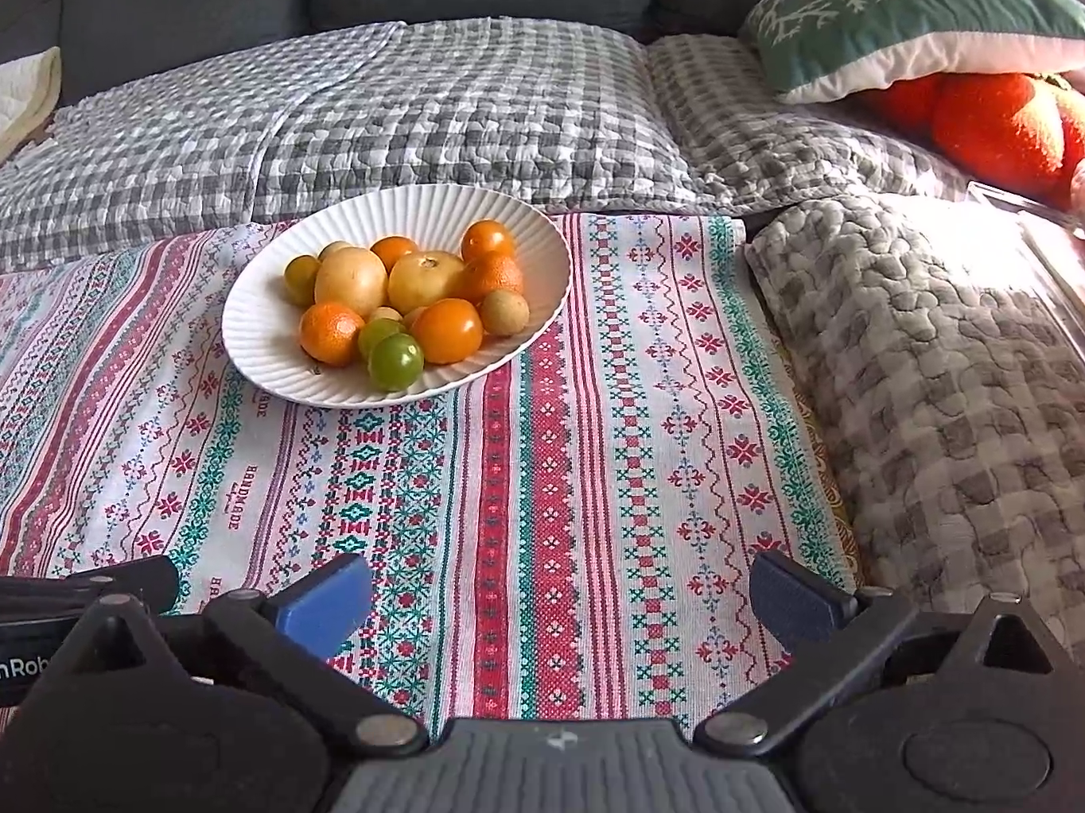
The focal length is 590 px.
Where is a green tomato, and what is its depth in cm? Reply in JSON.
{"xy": [394, 365], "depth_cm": 26.9}
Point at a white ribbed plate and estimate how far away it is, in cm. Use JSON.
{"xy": [434, 215], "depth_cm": 39.1}
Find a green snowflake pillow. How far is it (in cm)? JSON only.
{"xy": [872, 21], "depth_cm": 36.4}
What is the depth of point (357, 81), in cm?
54.0
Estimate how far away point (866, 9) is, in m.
0.364
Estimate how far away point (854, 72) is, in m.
0.397
